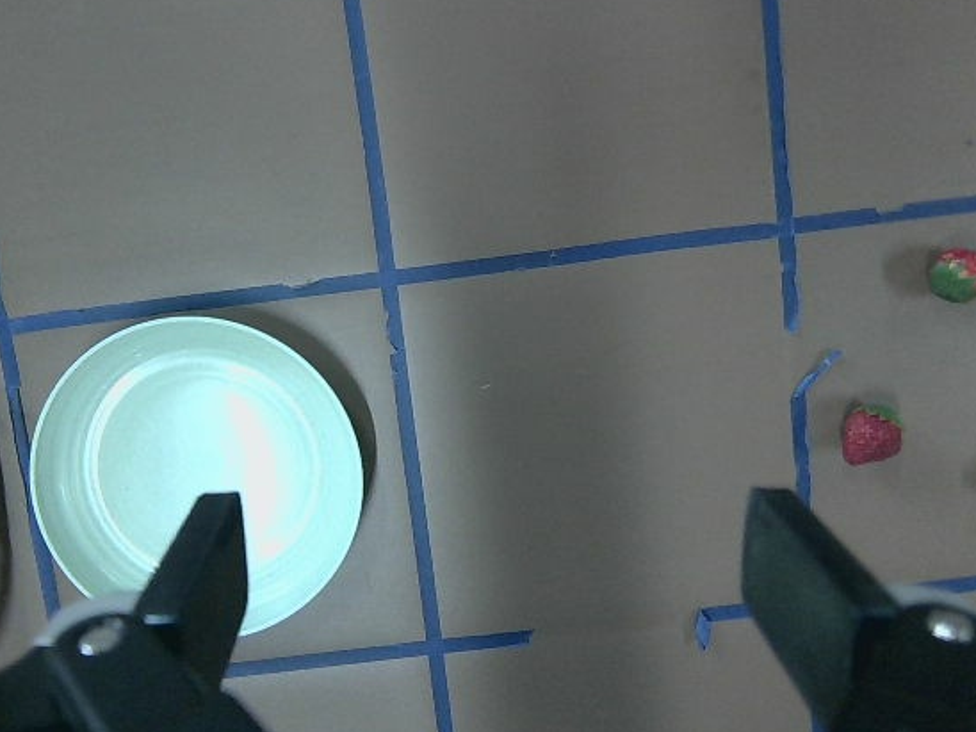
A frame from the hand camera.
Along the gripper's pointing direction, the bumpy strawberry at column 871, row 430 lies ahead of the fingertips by 32 centimetres.
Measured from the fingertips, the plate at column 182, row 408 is 38 centimetres away.
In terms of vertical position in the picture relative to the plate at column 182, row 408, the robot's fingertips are further down.
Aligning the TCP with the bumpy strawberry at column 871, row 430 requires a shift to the right.
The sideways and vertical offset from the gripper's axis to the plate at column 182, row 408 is 17 centimetres to the left and 9 centimetres down.
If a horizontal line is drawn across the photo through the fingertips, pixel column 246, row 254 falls above it.
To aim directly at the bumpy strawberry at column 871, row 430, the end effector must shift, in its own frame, down.
